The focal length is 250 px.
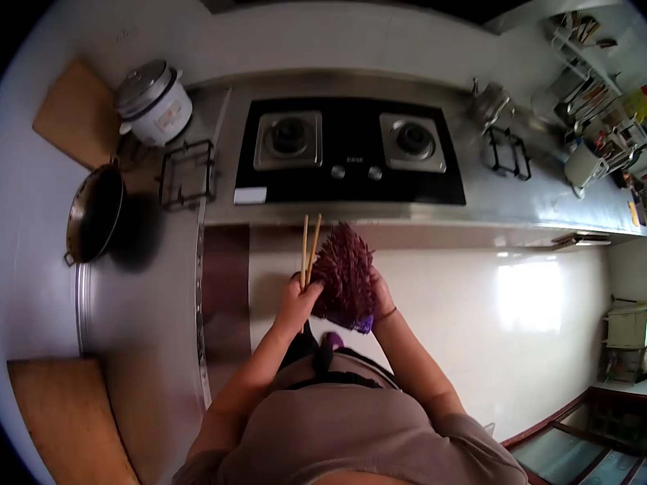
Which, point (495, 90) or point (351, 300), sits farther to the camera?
point (495, 90)

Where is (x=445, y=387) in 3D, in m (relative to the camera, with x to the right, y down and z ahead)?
(0.223, 0.270, 0.362)

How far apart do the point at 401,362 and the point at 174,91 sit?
1.006 m

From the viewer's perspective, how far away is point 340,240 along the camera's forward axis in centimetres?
43.6

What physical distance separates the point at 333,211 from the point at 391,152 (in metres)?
0.270

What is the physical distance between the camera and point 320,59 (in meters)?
1.529

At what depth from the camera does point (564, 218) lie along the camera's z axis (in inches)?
28.12

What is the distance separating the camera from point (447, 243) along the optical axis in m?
1.467

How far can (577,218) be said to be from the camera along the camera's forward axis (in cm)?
72.4

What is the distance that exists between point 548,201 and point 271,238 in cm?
136.4

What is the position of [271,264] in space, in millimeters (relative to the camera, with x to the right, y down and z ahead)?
(-275, 117, 1301)

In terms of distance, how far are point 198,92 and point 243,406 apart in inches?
43.99

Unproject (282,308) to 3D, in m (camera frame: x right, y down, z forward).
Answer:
(-0.073, 0.114, 0.420)

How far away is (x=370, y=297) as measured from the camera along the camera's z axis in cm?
43.3

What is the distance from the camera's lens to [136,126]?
23.44 inches

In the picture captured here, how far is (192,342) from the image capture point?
0.626m

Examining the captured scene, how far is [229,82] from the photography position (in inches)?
31.80

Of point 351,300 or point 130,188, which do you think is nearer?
point 351,300

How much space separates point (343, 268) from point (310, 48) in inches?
74.82

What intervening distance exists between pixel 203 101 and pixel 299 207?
0.649 m
